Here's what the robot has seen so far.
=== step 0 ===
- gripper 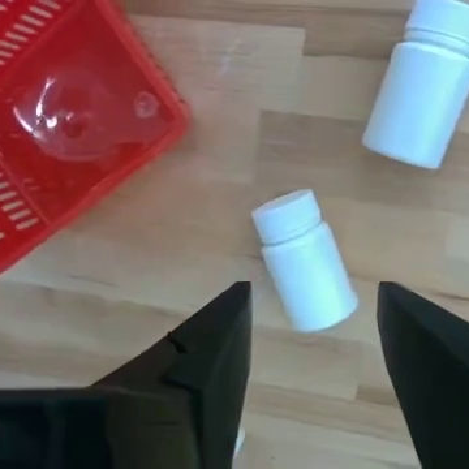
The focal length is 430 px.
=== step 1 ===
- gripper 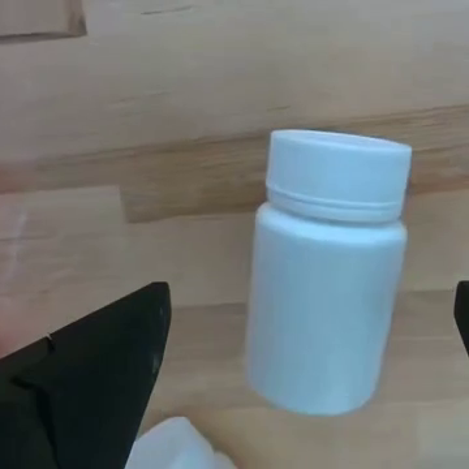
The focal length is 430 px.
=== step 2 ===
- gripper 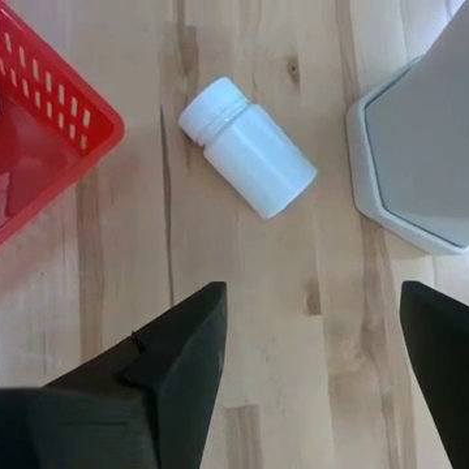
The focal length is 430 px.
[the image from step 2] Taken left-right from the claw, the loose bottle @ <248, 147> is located 1.1 inches left.
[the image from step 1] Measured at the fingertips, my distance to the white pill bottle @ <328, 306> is 0.3 inches.
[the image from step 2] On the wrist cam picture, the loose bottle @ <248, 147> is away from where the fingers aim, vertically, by 0.8 inches up.
